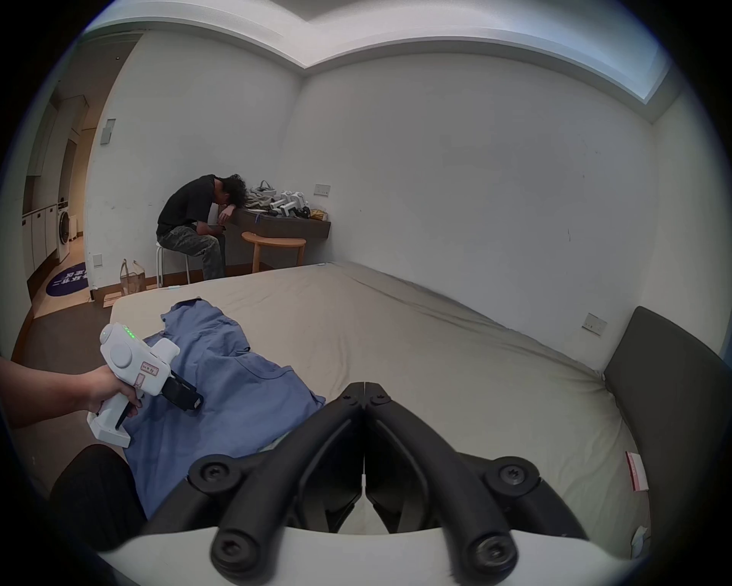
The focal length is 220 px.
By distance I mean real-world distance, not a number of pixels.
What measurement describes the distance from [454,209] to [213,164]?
2016 millimetres

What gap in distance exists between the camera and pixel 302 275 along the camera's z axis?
43.38 inches

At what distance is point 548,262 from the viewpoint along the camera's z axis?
92.6cm

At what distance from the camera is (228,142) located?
1.39 meters

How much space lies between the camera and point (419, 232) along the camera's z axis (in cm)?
131.9

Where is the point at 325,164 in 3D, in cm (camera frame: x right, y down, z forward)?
(-34.3, -109.5, 160.8)

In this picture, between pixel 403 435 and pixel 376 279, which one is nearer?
pixel 403 435

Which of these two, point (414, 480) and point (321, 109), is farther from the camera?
point (321, 109)

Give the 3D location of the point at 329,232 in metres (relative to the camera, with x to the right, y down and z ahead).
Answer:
(-0.299, -0.497, 1.707)

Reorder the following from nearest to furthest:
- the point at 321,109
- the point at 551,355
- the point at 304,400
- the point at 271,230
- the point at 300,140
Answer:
the point at 304,400 → the point at 551,355 → the point at 271,230 → the point at 321,109 → the point at 300,140

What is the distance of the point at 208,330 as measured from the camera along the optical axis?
508mm

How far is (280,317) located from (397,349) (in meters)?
0.41

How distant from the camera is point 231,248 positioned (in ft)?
6.34

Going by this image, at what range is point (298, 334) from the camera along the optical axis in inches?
24.77

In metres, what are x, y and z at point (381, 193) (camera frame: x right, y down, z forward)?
(0.109, -0.693, 1.400)

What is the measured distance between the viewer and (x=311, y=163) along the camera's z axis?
1686 millimetres

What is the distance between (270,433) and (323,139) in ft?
6.73

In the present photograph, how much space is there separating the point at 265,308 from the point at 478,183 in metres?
1.28

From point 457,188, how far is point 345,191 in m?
0.84

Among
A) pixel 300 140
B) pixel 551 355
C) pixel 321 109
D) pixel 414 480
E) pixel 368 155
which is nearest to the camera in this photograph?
pixel 414 480

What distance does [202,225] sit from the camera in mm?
1154

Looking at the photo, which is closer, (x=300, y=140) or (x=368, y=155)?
(x=368, y=155)

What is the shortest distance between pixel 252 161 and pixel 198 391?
216.2cm
